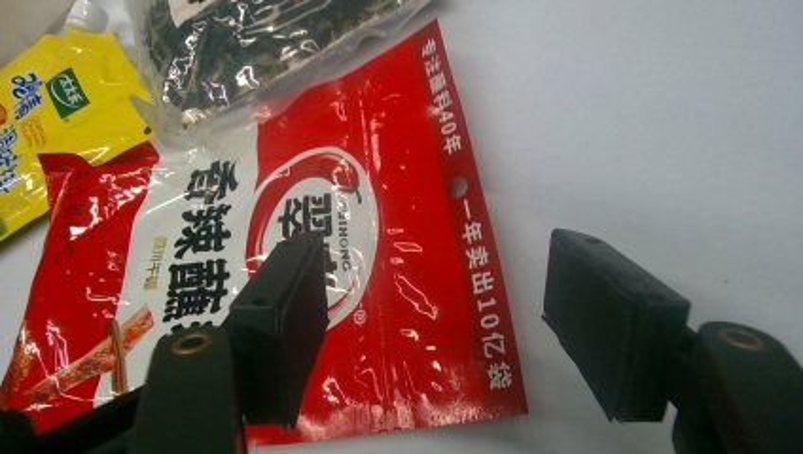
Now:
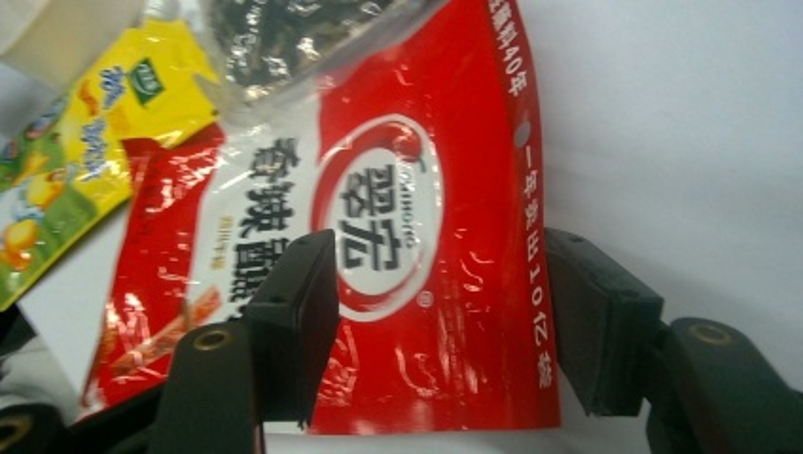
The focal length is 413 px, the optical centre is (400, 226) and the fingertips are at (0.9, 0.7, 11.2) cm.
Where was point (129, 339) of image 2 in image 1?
[46, 364]
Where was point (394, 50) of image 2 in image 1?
[330, 86]
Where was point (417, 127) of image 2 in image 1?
[353, 160]
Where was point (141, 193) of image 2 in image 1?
[62, 211]
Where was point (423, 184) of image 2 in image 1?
[358, 213]
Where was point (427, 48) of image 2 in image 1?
[361, 88]
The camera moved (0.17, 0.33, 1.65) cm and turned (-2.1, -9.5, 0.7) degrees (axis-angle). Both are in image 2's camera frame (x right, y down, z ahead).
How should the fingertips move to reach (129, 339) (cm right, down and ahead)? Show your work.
Match in image 1: (46, 364)
Lens distortion: small
Corrected for the turn = (46, 364) rotated by (2.1, 9.5, -0.7) degrees = (155, 336)
Parallax in x = 155 - 129 = 26 px
Pixels from centre = 155 - 400 = -245 px
Depth = (focal length * move right - pixels from centre * move ahead) / parallax = (413 * 0.17 - (-245) * 1.65) / 26 = (70.21 - (-404.25)) / 26 = 474.46 / 26 = 18.2 cm
Right of the camera ~ -12.1 cm
Down from the camera ~ 5.0 cm
Offset = (right, down, depth) - fingertips = (-12.1, 5.0, 18.2) - (0.9, 0.7, 11.2) = (-13.0, 4.3, 7.0) cm
Between the fingers? no
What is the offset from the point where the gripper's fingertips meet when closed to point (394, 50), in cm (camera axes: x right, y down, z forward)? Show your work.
Match in image 1: (330, 86)
Lens distortion: small
Corrected for the turn = (330, 86) rotated by (2.1, 9.5, -0.7) degrees = (397, 72)
Parallax in y = 72 - 50 = 22 px
Pixels from centre = 72 - 226 = -154 px
Depth = (focal length * move down - pixels from centre * move ahead) / parallax = (413 * 0.33 - (-154) * 1.65) / 22 = (136.29 - (-254.1)) / 22 = 390.39 / 22 = 17.7 cm
Right of the camera = (x - centre x) * depth / focal length = (394 - 400) * 17.7 / 413 = -0.3 cm
Down from the camera = (y - centre y) * depth / focal length = (50 - 226) * 17.7 / 413 = -7.5 cm
Offset = (right, down, depth) - fingertips = (-0.3, -7.5, 17.7) - (0.9, 0.7, 11.2) = (-1.2, -8.2, 6.5) cm
Between the fingers? no
